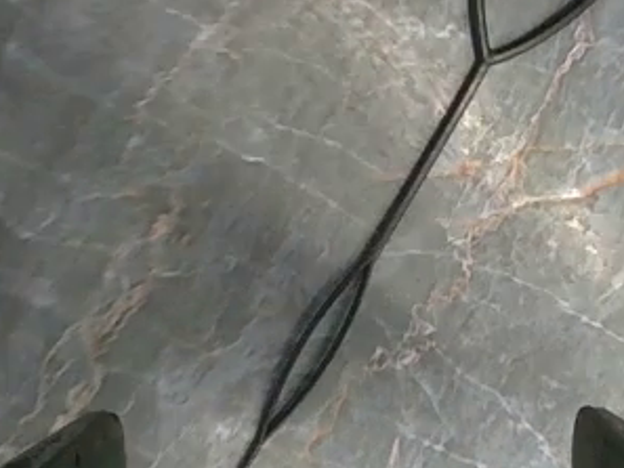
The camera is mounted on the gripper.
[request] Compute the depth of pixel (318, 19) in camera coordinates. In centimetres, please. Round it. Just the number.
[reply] 17
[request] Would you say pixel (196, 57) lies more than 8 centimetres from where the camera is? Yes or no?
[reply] yes
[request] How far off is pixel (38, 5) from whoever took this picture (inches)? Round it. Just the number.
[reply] 6
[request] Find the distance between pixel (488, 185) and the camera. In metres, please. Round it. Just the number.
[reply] 0.18
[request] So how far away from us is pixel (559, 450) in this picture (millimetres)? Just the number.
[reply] 192
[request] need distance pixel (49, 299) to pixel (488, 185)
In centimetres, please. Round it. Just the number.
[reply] 9
